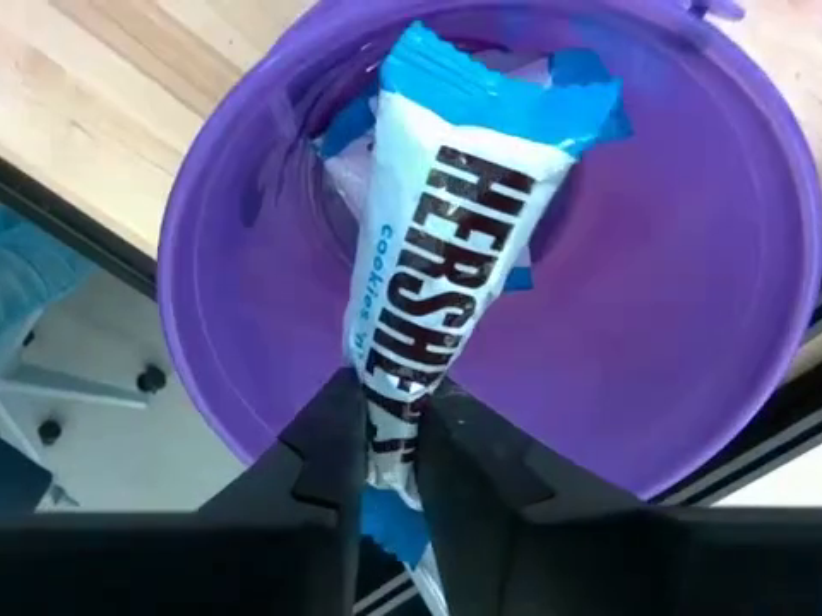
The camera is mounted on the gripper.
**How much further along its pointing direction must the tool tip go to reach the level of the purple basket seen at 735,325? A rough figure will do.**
2 centimetres

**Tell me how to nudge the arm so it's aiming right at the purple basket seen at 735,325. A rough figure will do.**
8 centimetres right, 1 centimetre up

